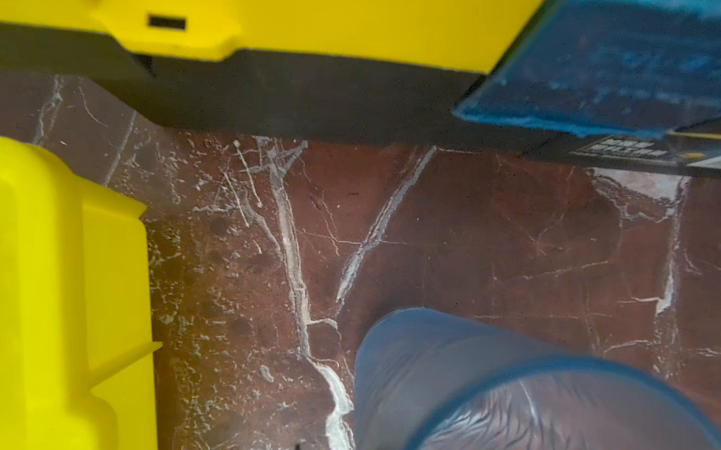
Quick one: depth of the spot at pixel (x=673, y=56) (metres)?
I'd say 0.082 m.
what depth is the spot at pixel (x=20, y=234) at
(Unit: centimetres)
Depth: 10.8 cm.
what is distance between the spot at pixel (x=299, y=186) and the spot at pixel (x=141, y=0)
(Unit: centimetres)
Around 14.2 cm, point to point.
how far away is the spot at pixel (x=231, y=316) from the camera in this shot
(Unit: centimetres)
Close to 20.7 cm.
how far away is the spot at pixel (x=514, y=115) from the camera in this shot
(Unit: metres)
I'd estimate 0.116 m.
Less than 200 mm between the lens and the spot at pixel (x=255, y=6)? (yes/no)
yes
